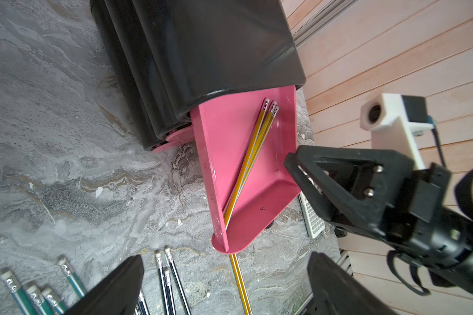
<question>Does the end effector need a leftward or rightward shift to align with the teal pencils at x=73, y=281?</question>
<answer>Left</answer>
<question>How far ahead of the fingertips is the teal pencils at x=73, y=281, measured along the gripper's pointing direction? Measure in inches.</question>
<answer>2.2 inches</answer>
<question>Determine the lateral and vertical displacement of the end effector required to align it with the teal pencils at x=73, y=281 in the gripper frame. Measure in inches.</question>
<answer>Left by 6.7 inches and down by 4.5 inches</answer>
